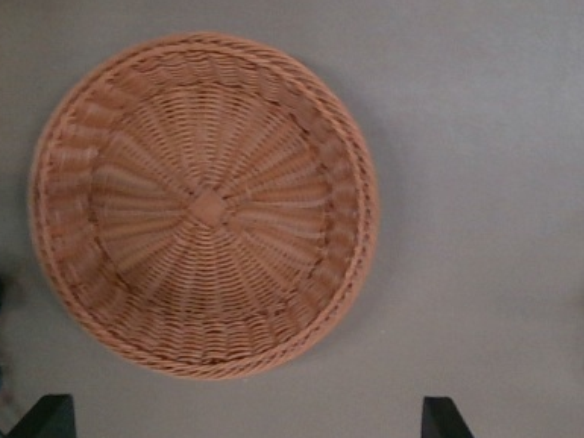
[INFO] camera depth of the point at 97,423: 586 mm
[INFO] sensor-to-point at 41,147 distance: 490 mm
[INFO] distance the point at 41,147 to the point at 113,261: 119 mm
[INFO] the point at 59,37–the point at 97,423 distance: 372 mm
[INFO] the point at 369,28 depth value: 515 mm
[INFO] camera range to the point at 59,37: 524 mm
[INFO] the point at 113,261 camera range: 541 mm
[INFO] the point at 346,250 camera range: 505 mm
